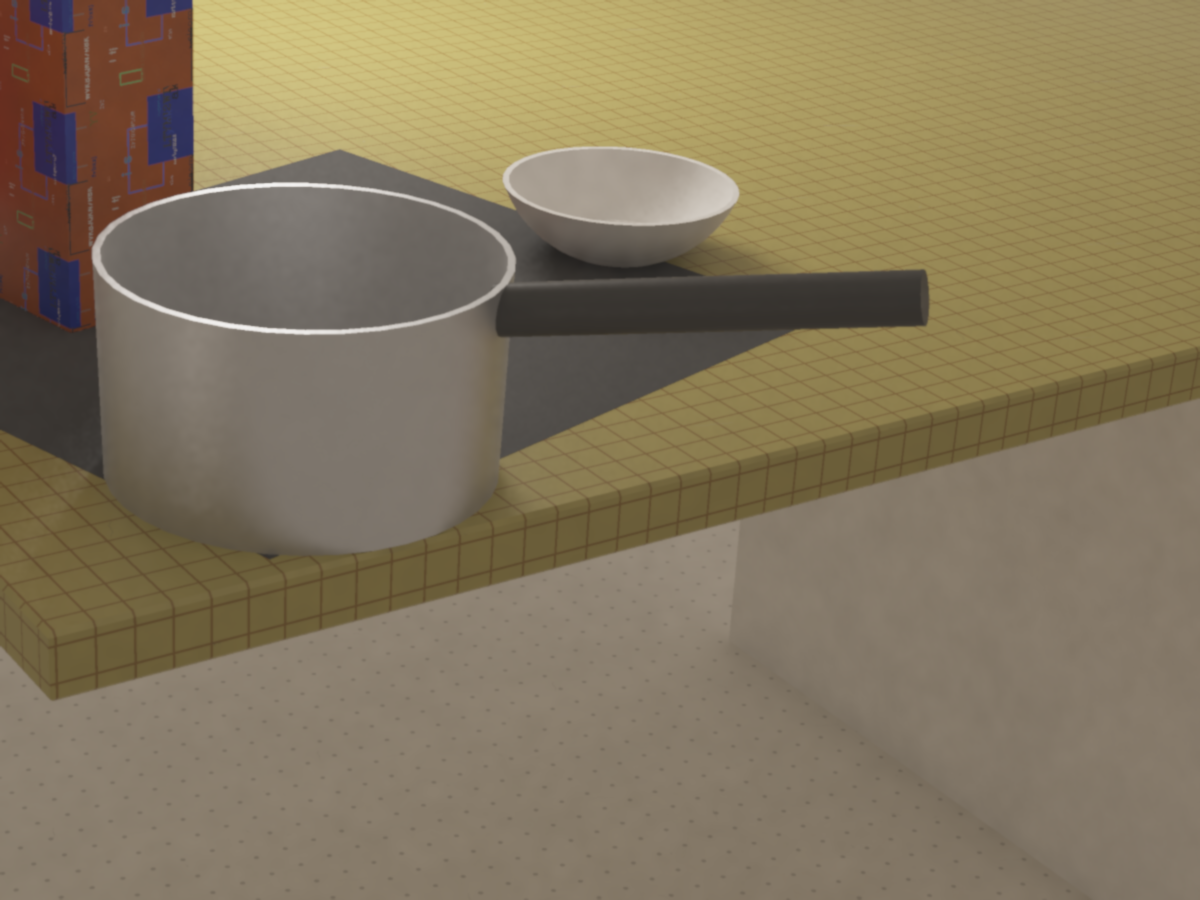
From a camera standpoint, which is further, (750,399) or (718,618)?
(718,618)

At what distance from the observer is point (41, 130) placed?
1163mm

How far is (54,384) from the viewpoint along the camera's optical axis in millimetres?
1139

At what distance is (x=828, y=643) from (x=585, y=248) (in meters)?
1.292

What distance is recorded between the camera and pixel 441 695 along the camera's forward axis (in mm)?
2531

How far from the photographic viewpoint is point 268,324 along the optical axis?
3.725 ft

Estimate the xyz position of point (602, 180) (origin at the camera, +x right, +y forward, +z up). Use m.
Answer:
(0.001, 1.376, 0.144)

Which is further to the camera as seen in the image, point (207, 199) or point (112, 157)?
point (112, 157)

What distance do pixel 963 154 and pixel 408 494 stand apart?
618mm

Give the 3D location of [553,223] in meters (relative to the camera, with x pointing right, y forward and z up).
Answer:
(-0.023, 1.284, 0.113)

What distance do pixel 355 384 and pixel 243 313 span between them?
16.8 cm

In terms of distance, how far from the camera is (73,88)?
3.759 ft

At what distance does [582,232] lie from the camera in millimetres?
1279

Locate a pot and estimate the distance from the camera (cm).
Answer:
(366,396), 98.1 cm

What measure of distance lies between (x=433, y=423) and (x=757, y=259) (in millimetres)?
376

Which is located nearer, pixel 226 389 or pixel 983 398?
pixel 226 389

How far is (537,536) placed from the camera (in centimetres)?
105.8

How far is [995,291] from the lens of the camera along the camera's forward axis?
131.8cm
